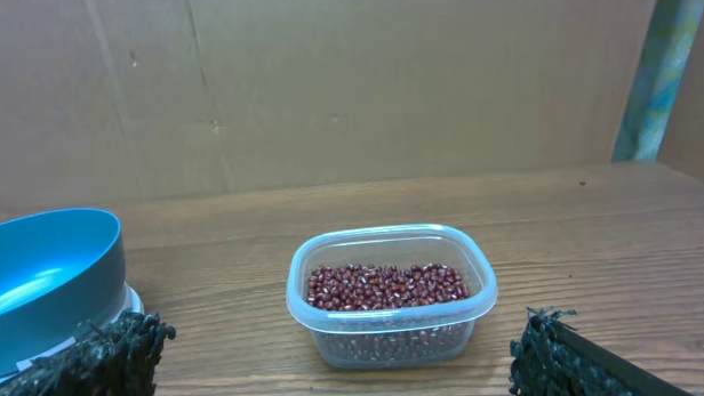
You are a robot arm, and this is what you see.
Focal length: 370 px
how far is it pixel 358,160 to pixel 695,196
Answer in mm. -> About 475 millimetres.
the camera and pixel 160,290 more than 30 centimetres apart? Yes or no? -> Yes.
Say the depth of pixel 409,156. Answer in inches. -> About 25 inches.
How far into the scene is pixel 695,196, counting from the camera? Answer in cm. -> About 51 centimetres.
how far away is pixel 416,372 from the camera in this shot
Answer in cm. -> About 29 centimetres.
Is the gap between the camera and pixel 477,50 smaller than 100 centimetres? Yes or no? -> Yes.
